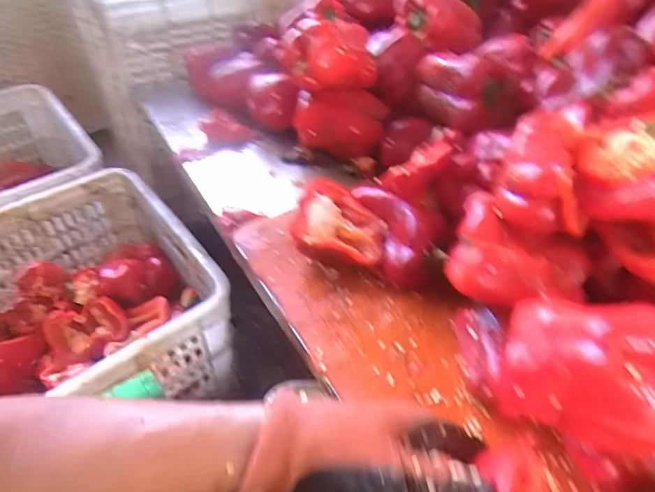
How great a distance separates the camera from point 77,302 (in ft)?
2.16

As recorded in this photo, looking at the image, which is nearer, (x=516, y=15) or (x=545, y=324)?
(x=545, y=324)

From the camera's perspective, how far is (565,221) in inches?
12.56

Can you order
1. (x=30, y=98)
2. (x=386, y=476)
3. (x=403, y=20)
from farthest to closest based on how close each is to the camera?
(x=30, y=98), (x=403, y=20), (x=386, y=476)

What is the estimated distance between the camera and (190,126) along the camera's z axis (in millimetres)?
681

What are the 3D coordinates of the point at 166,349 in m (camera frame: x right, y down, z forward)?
(-0.201, 0.129, 0.549)

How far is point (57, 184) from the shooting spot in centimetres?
78.7

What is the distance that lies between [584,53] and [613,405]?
39.4 cm

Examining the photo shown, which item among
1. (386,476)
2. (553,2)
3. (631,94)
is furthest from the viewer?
(553,2)

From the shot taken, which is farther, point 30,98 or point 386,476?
point 30,98

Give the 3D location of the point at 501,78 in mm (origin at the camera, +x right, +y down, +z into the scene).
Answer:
(192, -184, 484)

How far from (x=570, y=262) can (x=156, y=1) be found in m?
0.94

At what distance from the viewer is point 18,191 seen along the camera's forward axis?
0.76 meters

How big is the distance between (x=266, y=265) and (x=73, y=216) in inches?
19.26

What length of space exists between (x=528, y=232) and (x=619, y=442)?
0.14m

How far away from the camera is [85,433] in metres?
0.25

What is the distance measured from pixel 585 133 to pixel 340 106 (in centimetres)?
35.0

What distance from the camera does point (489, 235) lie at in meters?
0.34

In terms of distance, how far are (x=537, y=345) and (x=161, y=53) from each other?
3.091ft

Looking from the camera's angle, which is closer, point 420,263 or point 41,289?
point 420,263

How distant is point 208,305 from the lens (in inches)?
22.16

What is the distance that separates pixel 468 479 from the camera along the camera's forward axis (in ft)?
0.74

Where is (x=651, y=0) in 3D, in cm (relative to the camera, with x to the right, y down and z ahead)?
(37.1, -28.2, 50.4)
